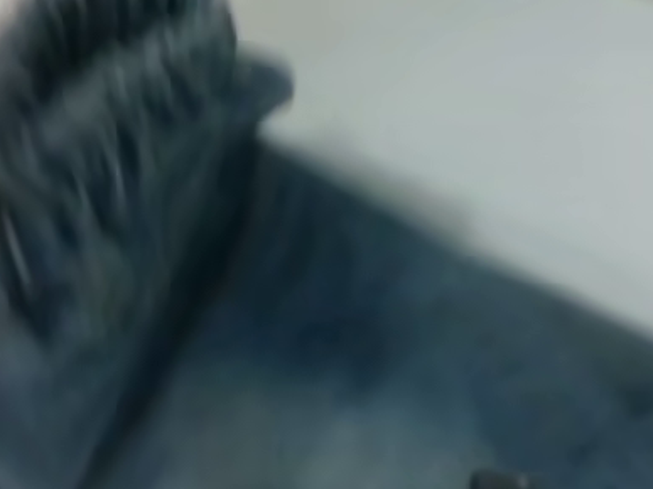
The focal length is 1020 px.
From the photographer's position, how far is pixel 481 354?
0.389m

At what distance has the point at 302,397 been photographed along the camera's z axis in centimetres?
39.0

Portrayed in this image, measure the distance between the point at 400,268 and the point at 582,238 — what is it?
7.4cm

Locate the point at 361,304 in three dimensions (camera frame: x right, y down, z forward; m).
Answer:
(0.014, 0.024, 0.406)

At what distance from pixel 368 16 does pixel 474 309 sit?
0.514ft

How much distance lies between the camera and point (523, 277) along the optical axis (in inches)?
15.93

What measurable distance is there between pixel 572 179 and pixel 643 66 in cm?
5.6

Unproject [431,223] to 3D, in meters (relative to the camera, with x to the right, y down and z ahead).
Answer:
(0.044, -0.009, 0.430)

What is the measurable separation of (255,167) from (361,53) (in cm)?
7.8

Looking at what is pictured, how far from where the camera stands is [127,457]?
1.267 ft

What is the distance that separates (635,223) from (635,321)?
0.040 m

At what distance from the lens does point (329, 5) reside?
0.485 metres

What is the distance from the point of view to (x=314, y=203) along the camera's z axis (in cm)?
43.0

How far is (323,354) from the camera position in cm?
39.7

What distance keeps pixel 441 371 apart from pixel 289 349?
60 millimetres

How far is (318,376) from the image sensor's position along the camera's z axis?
0.394 m

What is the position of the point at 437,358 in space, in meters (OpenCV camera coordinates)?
(0.043, 0.044, 0.391)

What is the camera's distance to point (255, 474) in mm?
378
